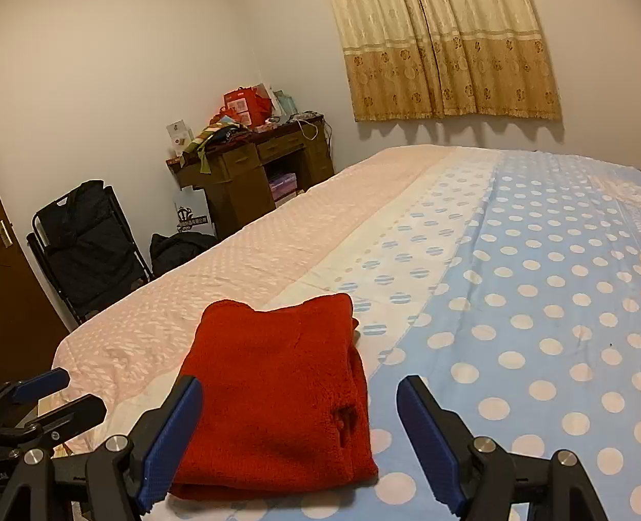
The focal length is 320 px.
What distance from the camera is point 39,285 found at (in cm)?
127.4

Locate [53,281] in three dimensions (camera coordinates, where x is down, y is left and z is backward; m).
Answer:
(0.069, 1.542, -1.341)

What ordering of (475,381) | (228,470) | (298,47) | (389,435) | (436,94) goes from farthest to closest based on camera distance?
(298,47) → (436,94) → (475,381) → (389,435) → (228,470)

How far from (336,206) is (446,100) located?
1.600 m

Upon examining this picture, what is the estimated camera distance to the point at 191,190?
78.24 inches

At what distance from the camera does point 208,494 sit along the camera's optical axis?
0.621 ft

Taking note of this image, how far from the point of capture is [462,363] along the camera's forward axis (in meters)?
0.291

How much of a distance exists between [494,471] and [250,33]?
10.777ft

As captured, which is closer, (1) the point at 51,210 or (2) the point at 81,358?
(2) the point at 81,358

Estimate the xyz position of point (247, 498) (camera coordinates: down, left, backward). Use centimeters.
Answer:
(18.9, 5.6, -19.4)

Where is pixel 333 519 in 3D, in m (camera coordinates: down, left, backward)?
(0.186, -0.013, -0.172)

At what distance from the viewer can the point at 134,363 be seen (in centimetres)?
37.6

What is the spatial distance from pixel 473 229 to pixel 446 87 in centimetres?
173.2

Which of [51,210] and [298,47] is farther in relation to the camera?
[298,47]

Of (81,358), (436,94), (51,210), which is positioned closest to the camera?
(81,358)

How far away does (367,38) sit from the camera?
1.878 m

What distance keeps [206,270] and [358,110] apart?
205.5cm

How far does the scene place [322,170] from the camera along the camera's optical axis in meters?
2.520

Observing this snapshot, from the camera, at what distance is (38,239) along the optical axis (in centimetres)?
129.2

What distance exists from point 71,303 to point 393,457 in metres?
1.904

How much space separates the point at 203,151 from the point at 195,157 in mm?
97

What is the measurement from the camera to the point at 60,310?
1.432 m

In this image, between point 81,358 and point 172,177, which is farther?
point 172,177
